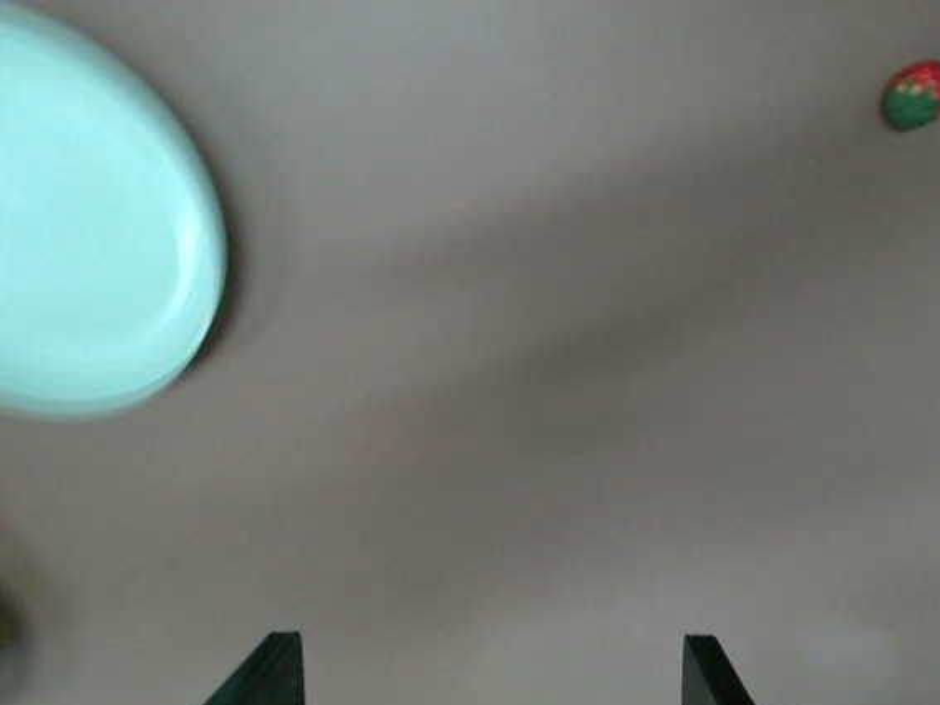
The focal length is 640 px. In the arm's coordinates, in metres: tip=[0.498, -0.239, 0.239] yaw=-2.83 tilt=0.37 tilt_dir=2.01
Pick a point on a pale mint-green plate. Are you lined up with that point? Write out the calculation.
Pale mint-green plate: at (111, 231)
Where the gripper would land: (495, 326)
Gap right in the picture: about -0.205 m
Gap up in the picture: about 0.064 m
Picture right, in the arm's axes = (cos(yaw), sin(yaw)) = (cos(-2.83), sin(-2.83)) = (-0.952, -0.307)
Picture up, in the arm's axes = (-sin(yaw), cos(yaw)) = (0.307, -0.952)
Move = gap right * picture right + gap up * picture up = -0.205 * (-0.952, -0.307) + 0.064 * (0.307, -0.952) = (0.215, 0.002) m
Goal = tip + move = (0.498, -0.239) + (0.215, 0.002) = (0.713, -0.237) m
Length of the move = sqrt(0.215^2 + 0.002^2) = 0.215 m
Lined up (within 0.02 m)? 0.215 >= 0.02, so no
